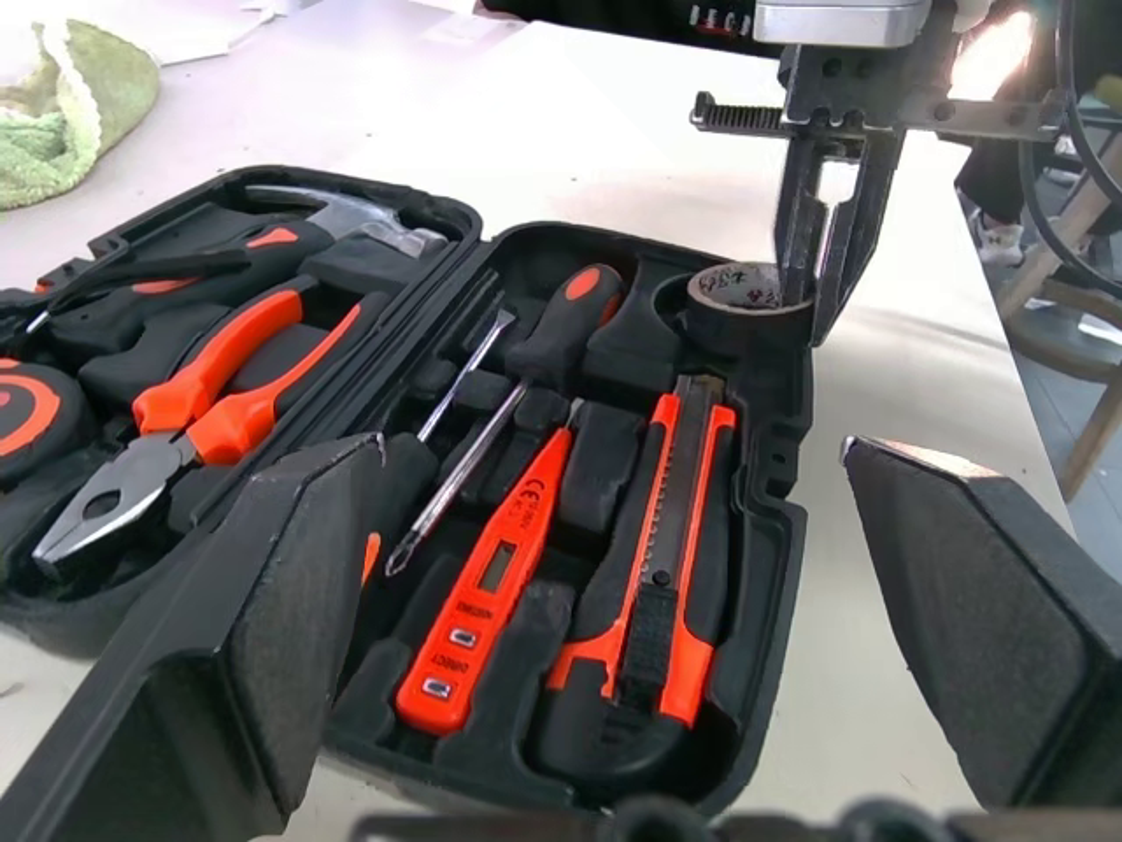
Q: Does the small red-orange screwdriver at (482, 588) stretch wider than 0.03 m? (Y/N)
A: N.
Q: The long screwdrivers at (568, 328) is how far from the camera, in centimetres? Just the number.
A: 26.2
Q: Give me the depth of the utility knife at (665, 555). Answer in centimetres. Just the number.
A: 19.3
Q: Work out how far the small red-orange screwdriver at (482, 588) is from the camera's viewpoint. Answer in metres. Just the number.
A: 0.180
